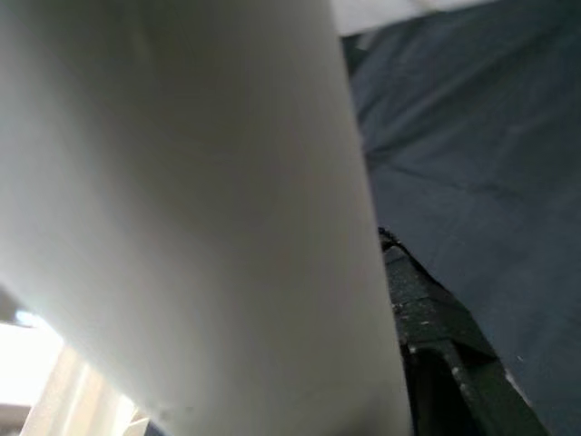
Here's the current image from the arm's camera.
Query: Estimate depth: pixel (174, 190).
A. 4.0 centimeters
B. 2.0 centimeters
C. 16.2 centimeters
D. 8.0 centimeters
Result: A.
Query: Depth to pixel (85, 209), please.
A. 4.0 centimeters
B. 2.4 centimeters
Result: A.
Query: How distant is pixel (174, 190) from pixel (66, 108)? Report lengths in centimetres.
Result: 1.3 centimeters
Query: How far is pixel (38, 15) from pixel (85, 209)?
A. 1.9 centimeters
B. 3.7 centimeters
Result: A.
